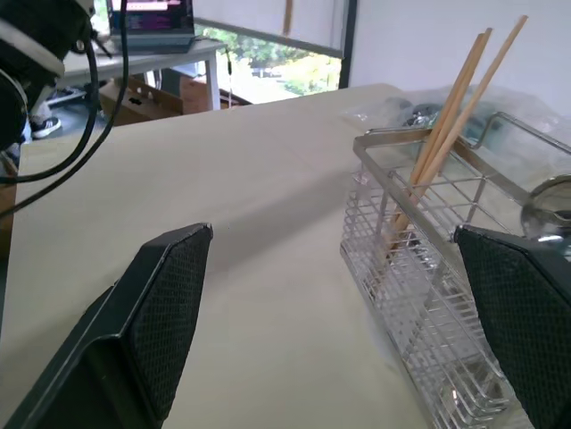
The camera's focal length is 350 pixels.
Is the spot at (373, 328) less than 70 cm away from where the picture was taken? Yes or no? yes
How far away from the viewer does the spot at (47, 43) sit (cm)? ~23.9 cm
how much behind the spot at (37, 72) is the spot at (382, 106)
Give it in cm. ~41.3 cm
